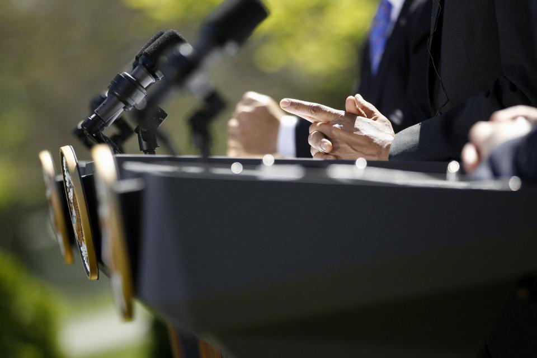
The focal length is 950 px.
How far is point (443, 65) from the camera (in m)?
1.67
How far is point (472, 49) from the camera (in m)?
1.63
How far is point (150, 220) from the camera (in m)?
1.01
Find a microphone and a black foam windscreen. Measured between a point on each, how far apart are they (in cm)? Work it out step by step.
Microphone: pixel (131, 84), depth ≈ 140.9 cm
Black foam windscreen: pixel (162, 45), depth ≈ 141.5 cm
Offset in the image plane ≈ 7.4 cm
Depth offset = 141.5 − 140.9 = 0.6 cm
Distance = √(offset in the image plane² + depth offset²) = √(7.4² + 0.6²) = 7.4 cm
